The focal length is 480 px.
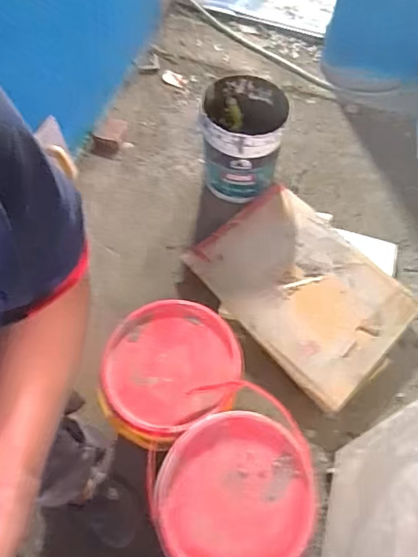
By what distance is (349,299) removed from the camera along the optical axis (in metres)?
1.510

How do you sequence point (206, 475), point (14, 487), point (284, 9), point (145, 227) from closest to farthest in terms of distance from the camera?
point (14, 487) < point (206, 475) < point (145, 227) < point (284, 9)

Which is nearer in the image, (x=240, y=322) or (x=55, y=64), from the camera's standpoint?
(x=240, y=322)

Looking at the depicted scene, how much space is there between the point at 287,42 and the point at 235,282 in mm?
1263

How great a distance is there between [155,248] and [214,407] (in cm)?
71.5

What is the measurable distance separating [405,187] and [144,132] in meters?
1.101

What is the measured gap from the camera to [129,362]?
1152 millimetres

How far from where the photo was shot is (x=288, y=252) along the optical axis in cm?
158.1

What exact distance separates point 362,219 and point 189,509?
1.190 meters

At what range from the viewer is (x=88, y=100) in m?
2.064

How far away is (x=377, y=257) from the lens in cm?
160.7

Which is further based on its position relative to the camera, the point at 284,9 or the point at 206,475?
the point at 284,9

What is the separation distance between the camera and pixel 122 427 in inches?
50.30

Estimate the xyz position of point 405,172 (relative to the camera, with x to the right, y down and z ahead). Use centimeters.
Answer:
(83.8, -46.2, 191.1)

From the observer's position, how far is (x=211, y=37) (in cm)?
208.8

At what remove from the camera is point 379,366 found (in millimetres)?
1402

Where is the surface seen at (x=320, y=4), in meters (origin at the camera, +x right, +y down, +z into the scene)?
(0.551, -1.364, 2.176)

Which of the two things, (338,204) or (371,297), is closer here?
(371,297)

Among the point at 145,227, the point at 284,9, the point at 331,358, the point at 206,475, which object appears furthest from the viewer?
the point at 284,9

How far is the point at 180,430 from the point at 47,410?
67.2cm

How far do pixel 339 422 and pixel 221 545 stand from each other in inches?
22.77

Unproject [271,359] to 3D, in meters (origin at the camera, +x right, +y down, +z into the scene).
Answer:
(0.197, 0.232, 1.464)

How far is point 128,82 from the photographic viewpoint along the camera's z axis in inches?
80.17
